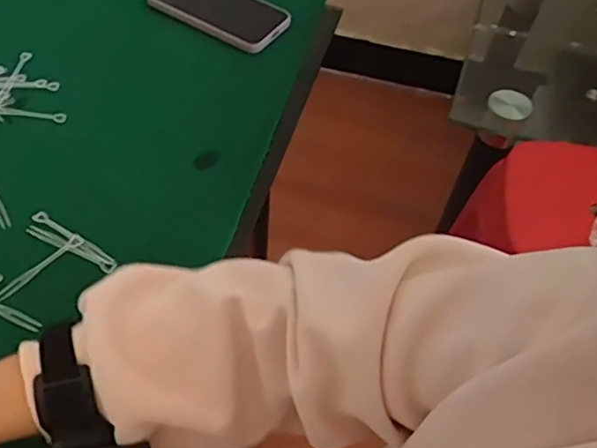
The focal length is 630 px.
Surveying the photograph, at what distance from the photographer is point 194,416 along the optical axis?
14.76 inches

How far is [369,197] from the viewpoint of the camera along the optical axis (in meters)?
1.539

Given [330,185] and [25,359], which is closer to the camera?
[25,359]

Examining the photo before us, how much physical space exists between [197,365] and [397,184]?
1222 millimetres

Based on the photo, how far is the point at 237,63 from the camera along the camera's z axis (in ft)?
2.205

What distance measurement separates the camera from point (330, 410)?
358 mm

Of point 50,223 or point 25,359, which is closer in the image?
point 25,359

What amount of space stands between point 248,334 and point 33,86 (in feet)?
1.307

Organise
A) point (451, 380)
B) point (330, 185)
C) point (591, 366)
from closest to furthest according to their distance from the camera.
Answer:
point (591, 366)
point (451, 380)
point (330, 185)

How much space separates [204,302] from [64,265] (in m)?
0.182

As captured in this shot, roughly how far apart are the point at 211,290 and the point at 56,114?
31.7 cm

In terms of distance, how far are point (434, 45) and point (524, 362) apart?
5.551 feet

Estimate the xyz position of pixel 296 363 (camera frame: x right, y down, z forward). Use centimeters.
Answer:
(-0.1, 7.8, 35.3)

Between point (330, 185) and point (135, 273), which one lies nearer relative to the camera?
point (135, 273)

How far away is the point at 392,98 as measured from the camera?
5.565ft

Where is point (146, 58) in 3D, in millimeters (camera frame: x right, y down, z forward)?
(-163, -177, 676)

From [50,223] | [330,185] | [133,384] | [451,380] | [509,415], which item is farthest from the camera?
[330,185]

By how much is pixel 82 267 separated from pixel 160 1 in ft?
1.175

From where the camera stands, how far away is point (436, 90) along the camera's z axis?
172.9 cm

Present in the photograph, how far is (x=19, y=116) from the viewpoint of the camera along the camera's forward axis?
59.6cm

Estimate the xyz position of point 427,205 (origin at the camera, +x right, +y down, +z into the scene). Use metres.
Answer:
(0.308, -0.043, 1.545)

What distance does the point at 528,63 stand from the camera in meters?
1.535

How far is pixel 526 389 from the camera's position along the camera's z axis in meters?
0.268
